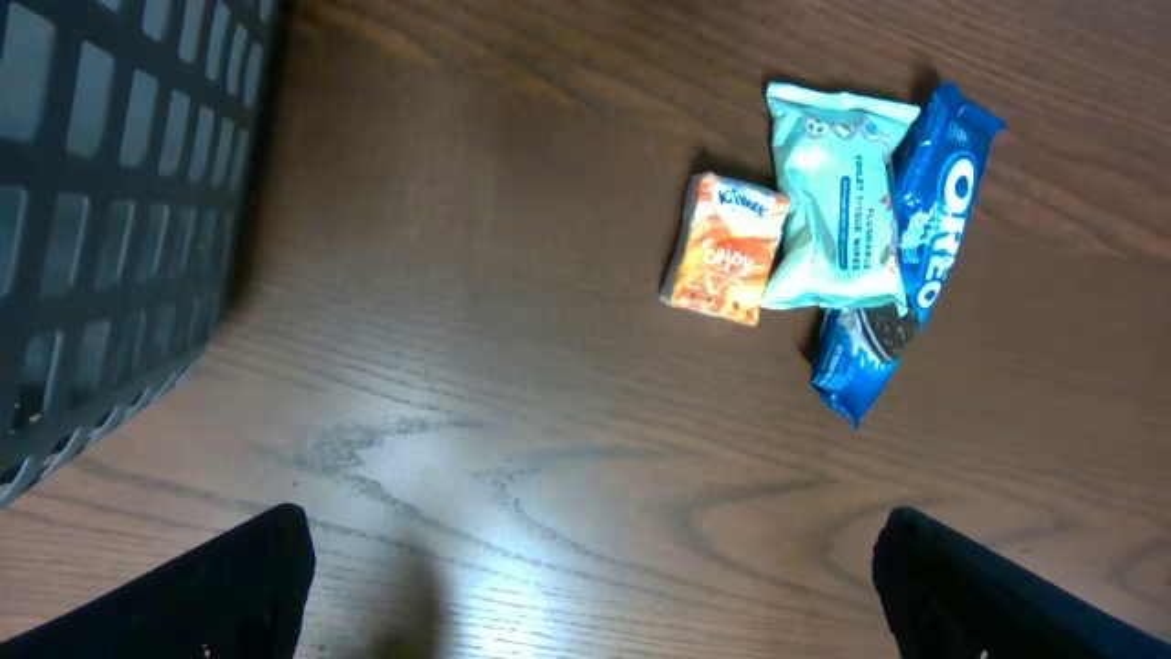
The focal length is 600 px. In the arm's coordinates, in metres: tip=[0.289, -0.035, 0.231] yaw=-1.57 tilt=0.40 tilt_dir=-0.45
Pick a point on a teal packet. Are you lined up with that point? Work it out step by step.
Teal packet: pixel (838, 130)
Going straight down, the gripper lands at: (510, 348)
Offset right in the picture ~ 0.168 m
Offset up in the picture ~ 0.118 m
Picture right, in the arm's axes = (cos(yaw), sin(yaw)) = (cos(-1.57), sin(-1.57)) = (0.001, -1.000)
Picture up, in the arm's axes = (-sin(yaw), cos(yaw)) = (1.000, 0.001)
Move = offset right * picture right + offset up * picture up = 0.168 * (0.001, -1.000) + 0.118 * (1.000, 0.001) = (0.118, -0.168) m
Target = tip + move = (0.289, -0.035) + (0.118, -0.168) = (0.407, -0.203) m
Distance to move = sqrt(0.118**2 + (-0.168)**2) = 0.205 m
Lined up (within 0.02 m)? 0.205 >= 0.02, so no
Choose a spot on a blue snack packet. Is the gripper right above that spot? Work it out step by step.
Blue snack packet: pixel (868, 335)
Going straight down, the gripper lands at: (510, 348)
Offset right in the picture ~ 0.197 m
Offset up in the picture ~ 0.009 m
Picture right, in the arm's axes = (cos(yaw), sin(yaw)) = (cos(-1.57), sin(-1.57)) = (0.001, -1.000)
Picture up, in the arm's axes = (-sin(yaw), cos(yaw)) = (1.000, 0.001)
Move = offset right * picture right + offset up * picture up = 0.197 * (0.001, -1.000) + 0.009 * (1.000, 0.001) = (0.009, -0.197) m
Target = tip + move = (0.289, -0.035) + (0.009, -0.197) = (0.298, -0.232) m
Distance to move = sqrt(0.009**2 + (-0.197)**2) = 0.197 m
Lined up (within 0.02 m)? 0.197 >= 0.02, so no
